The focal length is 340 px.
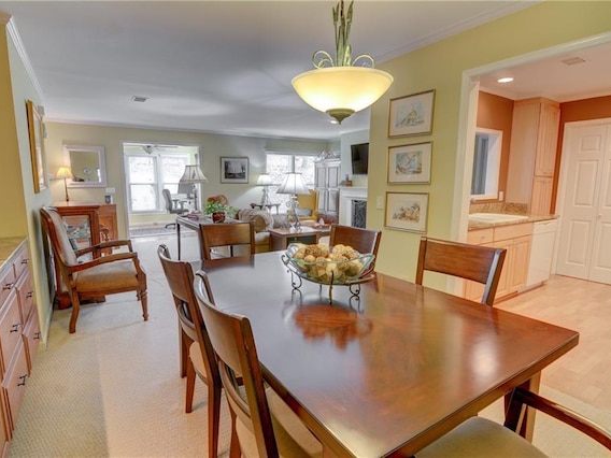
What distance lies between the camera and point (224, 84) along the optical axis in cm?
397

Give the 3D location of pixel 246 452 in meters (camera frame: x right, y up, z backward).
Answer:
(-0.19, -0.72, -1.08)

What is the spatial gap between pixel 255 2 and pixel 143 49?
1.34m

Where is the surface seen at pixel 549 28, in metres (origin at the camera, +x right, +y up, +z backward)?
(1.52, 1.26, -2.18)

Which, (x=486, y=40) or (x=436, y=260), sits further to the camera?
(x=486, y=40)

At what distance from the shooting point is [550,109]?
14.5ft

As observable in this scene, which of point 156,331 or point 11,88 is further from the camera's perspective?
point 156,331

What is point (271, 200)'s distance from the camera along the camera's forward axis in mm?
9076

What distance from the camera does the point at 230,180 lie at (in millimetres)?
8142

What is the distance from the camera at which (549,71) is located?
3.36 meters

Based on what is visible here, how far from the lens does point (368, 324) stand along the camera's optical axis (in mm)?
1290

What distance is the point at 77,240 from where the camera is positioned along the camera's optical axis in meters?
3.86

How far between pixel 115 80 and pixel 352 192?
5317mm

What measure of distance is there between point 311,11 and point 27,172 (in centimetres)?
248

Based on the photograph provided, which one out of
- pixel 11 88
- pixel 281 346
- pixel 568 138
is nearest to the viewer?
pixel 281 346

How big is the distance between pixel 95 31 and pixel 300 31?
62.3 inches

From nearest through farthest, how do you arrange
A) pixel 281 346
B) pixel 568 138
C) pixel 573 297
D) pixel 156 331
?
pixel 281 346, pixel 156 331, pixel 573 297, pixel 568 138

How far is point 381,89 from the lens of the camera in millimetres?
1571

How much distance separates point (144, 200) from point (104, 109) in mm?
4944

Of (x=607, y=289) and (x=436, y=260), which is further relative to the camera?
(x=607, y=289)

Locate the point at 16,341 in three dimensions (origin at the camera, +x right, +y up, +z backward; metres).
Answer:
(-1.60, -0.62, -1.79)

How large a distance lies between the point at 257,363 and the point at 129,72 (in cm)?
377

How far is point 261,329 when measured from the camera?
1.21m
